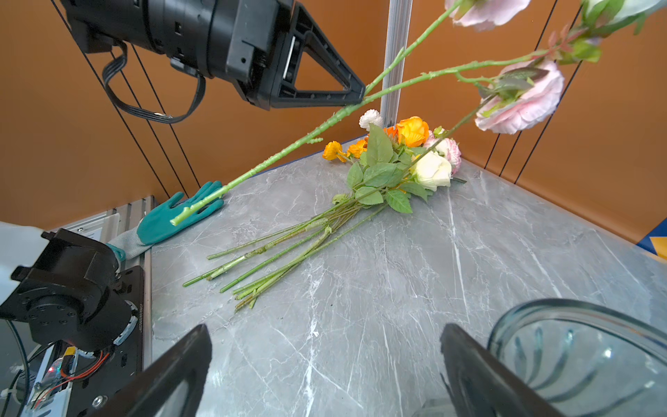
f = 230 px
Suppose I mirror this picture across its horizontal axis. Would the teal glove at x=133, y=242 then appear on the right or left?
left
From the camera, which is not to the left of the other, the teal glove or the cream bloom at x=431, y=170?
the cream bloom
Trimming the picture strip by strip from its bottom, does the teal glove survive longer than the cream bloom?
no
